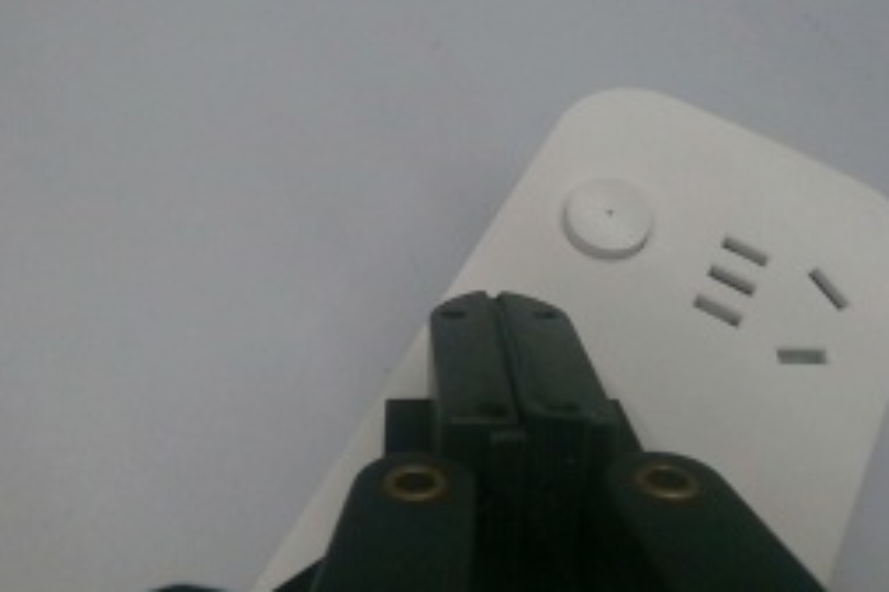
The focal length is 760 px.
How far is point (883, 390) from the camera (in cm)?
11.6
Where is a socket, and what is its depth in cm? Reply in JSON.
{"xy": [768, 306], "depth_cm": 12.2}
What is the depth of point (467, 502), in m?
0.07
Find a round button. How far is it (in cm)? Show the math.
Position in the image: (610, 218)
Edges: (565, 218), (652, 218)
Span in the image = 652 - 565 = 87 px
Actual span ≈ 1.5 cm
Depth = focal length · actual span / span in the image = 760 · 1.5 / 87 = 13.1 cm
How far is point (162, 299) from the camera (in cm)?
15.6
